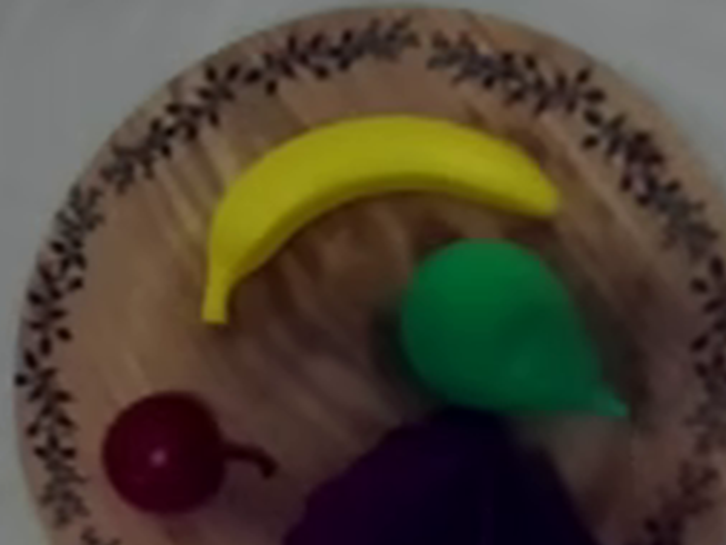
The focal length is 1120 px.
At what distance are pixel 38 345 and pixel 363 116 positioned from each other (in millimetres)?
166

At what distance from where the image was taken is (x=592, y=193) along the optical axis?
41.3cm

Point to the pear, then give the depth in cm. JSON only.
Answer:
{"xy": [492, 325], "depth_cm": 37.7}

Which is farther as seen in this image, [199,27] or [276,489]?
[199,27]

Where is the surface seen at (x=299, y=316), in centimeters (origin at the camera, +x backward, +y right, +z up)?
(-43.9, -2.5, -1.7)

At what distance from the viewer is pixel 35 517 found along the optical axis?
452 mm

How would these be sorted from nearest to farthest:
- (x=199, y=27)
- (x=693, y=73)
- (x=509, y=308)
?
(x=509, y=308) → (x=693, y=73) → (x=199, y=27)

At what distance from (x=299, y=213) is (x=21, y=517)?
7.06 inches

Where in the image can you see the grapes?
(342, 537)

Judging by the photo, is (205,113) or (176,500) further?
(205,113)

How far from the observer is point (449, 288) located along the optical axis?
38.3 cm

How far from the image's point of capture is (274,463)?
1.407ft

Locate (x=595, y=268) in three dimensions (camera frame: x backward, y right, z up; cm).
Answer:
(-40.8, 8.6, 0.1)

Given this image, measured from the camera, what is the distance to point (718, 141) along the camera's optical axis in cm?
41.5

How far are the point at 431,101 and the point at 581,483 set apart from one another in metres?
0.160

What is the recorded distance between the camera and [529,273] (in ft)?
1.246

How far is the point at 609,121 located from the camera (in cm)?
41.7

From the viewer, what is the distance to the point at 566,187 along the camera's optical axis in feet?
1.367

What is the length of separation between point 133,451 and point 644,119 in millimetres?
230
